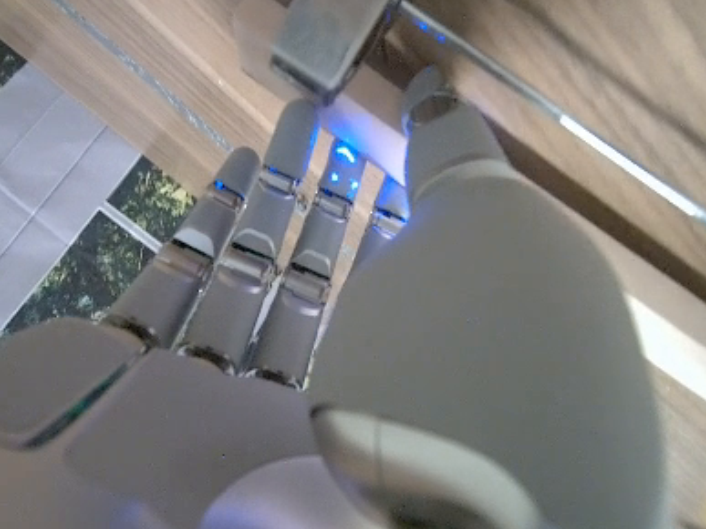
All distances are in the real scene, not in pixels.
Query: How far do you reckon pixel (533, 163) is from pixel (256, 219)? Roughly is fine. Tell me briefly.
Result: Looks like 9 centimetres.
Query: How far back from the lens is pixel (533, 163)? Roughly is fine. Tell me briefly.
Result: 14 centimetres from the camera.
Query: How far from pixel (10, 161) is pixel (37, 141)? Roughly is fine. Answer in a sentence.
Result: I'd say 4 centimetres.
